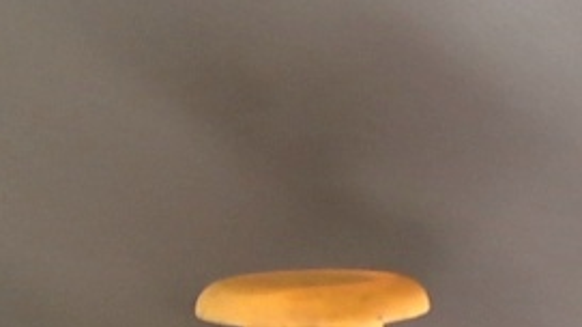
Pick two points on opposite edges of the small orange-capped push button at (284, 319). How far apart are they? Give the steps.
Real size ≈ 3.4 cm
Edge pixels: (202, 319), (406, 319)
Size in the image = 406 - 202 = 204 px
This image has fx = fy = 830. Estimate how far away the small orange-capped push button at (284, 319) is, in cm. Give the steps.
Distance = focal length × real size / size in the image = 830 × 3.4 / 204 = 13.8 cm
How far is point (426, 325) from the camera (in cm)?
30.8
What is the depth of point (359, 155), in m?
0.288
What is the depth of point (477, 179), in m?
0.290
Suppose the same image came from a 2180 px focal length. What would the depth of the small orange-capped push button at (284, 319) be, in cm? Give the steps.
Distance = focal length × real size / size in the image = 2180 × 3.4 / 204 = 36.3 cm
